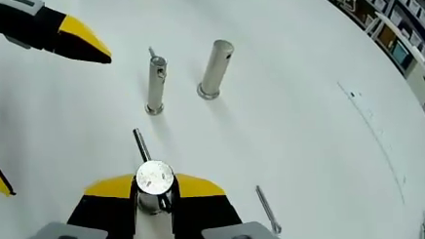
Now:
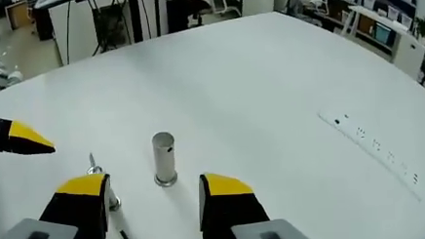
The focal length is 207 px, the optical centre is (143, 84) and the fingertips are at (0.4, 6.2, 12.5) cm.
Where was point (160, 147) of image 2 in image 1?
[220, 51]
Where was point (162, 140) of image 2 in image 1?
[224, 45]
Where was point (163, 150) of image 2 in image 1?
[222, 55]
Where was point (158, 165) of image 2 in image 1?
[208, 72]
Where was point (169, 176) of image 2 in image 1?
[214, 88]
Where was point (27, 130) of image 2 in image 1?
[82, 28]
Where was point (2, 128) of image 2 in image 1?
[51, 20]
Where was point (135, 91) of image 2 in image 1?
[176, 13]
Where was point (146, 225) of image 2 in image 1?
[183, 135]
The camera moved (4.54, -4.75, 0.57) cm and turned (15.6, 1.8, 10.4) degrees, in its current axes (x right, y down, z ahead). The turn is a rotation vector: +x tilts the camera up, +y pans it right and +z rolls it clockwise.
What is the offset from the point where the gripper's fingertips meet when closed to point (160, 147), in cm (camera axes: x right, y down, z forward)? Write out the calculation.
Match in image 1: (220, 51)
Lens distortion: too large to triangulate
Depth ≈ 17.5 cm
Right of the camera ≈ 1.5 cm
Down from the camera ≈ 5.5 cm
Offset = (right, down, depth) − fingertips = (1.5, 5.5, 17.5) − (0.4, 6.2, 12.5) = (1.1, -0.7, 5.0) cm
If I closed now, would that point be between the fingertips? no
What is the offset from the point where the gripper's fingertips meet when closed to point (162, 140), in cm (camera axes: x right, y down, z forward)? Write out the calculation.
Match in image 1: (224, 45)
Lens distortion: too large to triangulate
Depth ≈ 17.7 cm
Right of the camera = (x − centre x) × depth / focal length = (162 − 143) × 17.7 / 207 = 1.6 cm
Down from the camera = (y − centre y) × depth / focal length = (140 − 84) × 17.7 / 207 = 4.8 cm
Offset = (right, down, depth) − fingertips = (1.6, 4.8, 17.7) − (0.4, 6.2, 12.5) = (1.2, -1.4, 5.2) cm
If I closed now, would that point be between the fingertips? no
